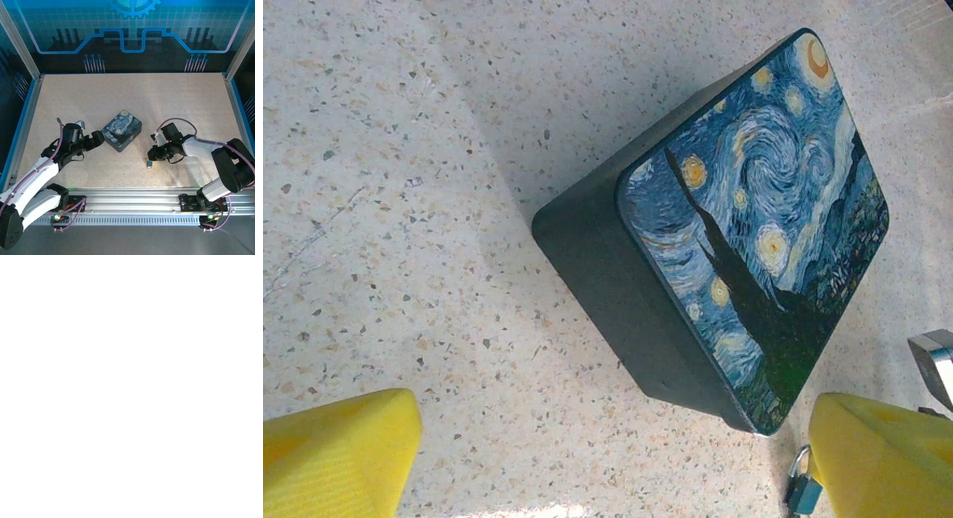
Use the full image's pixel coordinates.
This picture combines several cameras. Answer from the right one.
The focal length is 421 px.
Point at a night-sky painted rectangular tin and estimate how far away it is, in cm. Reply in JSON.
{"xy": [748, 216], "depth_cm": 17.7}
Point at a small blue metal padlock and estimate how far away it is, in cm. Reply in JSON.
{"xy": [801, 489], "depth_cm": 29.2}
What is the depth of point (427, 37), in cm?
18.2
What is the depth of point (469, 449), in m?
0.178
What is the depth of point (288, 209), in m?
0.150
